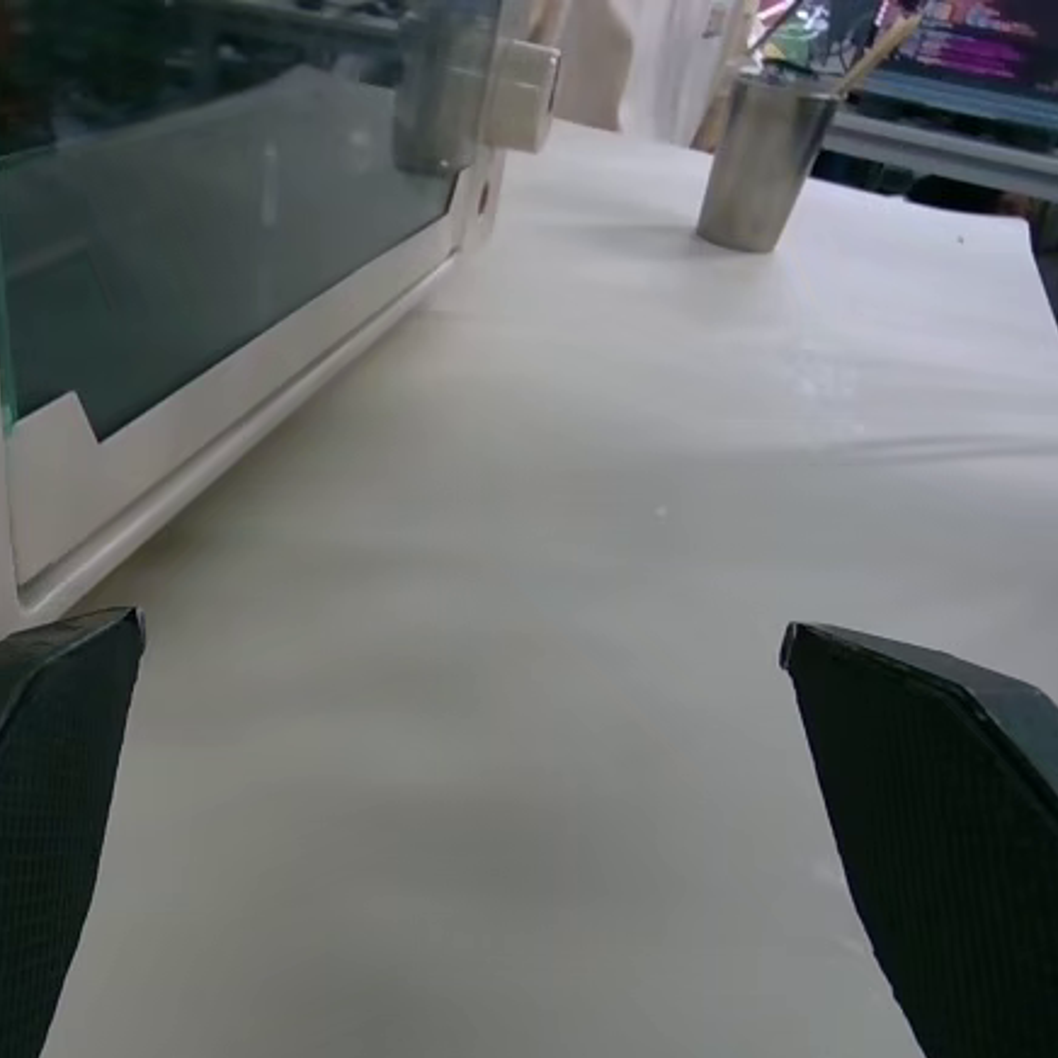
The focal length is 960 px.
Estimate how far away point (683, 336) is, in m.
0.381
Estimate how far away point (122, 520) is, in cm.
17.9
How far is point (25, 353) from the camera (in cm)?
13.7
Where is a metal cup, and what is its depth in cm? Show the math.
Location: (753, 156)
Edge pixels: (722, 146), (810, 172)
Span in the image = √((810 − 722)² + (172 − 146)²) = 92 px
Actual span ≈ 4.7 cm
Distance = focal length × actual span / span in the image = 960 × 4.7 / 92 = 49.0 cm
